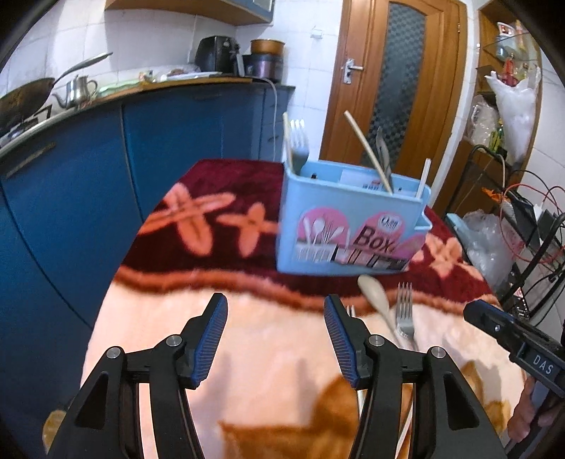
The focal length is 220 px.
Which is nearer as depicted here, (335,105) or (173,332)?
(173,332)

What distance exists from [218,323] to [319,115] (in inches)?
61.81

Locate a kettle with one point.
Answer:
(79,90)

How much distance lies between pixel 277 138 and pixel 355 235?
139.4 centimetres

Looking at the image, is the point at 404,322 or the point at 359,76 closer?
the point at 404,322

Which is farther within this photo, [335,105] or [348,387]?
[335,105]

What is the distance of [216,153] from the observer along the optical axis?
2.893ft

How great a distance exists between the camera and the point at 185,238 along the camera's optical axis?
0.270 metres

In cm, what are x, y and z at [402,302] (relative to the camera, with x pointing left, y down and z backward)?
(-14.5, 7.1, -21.8)

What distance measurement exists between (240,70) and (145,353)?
4.106 ft

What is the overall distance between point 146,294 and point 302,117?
1.551m

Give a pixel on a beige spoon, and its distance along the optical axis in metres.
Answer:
(374,291), 0.228 metres

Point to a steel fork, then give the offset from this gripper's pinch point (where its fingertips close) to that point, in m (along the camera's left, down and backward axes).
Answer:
(403, 310), offset (-0.145, 0.044, -0.081)

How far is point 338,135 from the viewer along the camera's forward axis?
129.0 centimetres

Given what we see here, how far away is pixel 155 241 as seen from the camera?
25.9cm

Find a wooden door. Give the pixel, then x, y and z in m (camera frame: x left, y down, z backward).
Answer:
(396, 88), at (-0.739, -0.956, -0.963)

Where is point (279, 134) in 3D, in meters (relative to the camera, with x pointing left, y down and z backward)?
(-0.014, -0.760, -1.416)

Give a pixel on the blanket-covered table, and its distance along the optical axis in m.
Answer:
(176, 318), 0.186 m

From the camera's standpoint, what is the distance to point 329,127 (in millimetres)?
1295

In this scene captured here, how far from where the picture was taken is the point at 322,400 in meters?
0.143

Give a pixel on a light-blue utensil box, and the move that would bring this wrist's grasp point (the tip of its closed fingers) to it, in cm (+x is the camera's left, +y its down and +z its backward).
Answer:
(336, 225), offset (-5.7, -5.0, -7.6)

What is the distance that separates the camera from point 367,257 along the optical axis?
236mm

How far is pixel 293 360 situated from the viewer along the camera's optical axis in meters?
0.170
